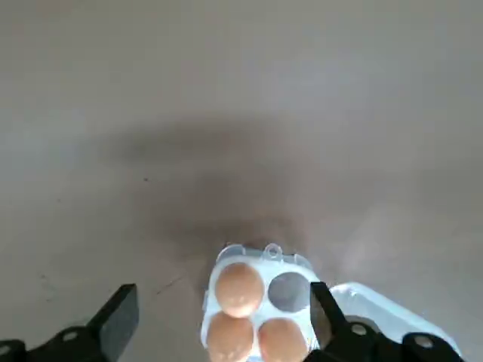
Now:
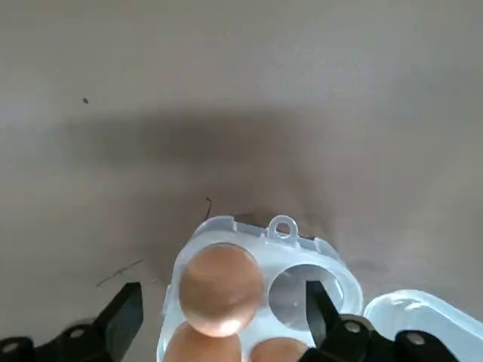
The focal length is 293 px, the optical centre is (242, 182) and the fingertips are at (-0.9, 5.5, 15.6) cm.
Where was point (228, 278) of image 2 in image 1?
[242, 283]
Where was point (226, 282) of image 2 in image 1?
[241, 286]
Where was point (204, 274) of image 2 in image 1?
[228, 282]
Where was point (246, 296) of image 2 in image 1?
[254, 293]
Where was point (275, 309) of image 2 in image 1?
[273, 301]
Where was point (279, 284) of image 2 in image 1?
[273, 285]
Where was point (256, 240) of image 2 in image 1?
[257, 260]
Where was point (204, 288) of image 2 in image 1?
[230, 290]
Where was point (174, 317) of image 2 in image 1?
[213, 309]
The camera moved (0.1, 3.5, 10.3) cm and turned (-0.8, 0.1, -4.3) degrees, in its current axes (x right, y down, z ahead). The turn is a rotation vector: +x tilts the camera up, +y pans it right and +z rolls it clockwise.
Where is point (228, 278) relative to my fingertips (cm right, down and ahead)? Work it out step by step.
Same point in image 1: (242, 283)
Lens distortion: small
Corrected for the turn = (242, 283) rotated by (0.8, -0.1, 4.3) degrees = (234, 278)
Parallax in x = 234 - 228 = 6 px, too small to triangulate
Depth by eye: about 13.9 cm
Right of the camera = (x - centre x) * depth / focal length = (228 - 242) * 13.9 / 293 = -0.7 cm
Down from the camera = (y - centre y) * depth / focal length = (278 - 182) * 13.9 / 293 = 4.6 cm
From the fingertips = (right, down, depth) - fingertips = (-0.7, 4.6, 13.9) - (-0.9, 5.5, 15.6) = (0.2, -0.9, -1.7) cm
Is that point where the fingertips would close? maybe
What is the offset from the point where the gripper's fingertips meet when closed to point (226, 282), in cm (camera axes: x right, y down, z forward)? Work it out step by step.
Same point in image 1: (241, 286)
Lens distortion: small
Corrected for the turn = (241, 286) rotated by (0.8, -0.1, 4.3) degrees = (233, 281)
Parallax in x = 233 - 226 = 7 px, too small to triangulate
Depth by eye: about 13.7 cm
Right of the camera = (x - centre x) * depth / focal length = (226 - 242) * 13.7 / 293 = -0.7 cm
Down from the camera = (y - centre y) * depth / focal length = (282 - 182) * 13.7 / 293 = 4.7 cm
From the fingertips = (right, down, depth) - fingertips = (-0.7, 4.7, 13.7) - (-0.9, 5.5, 15.6) = (0.2, -0.8, -1.9) cm
Is that point where the fingertips would close? yes
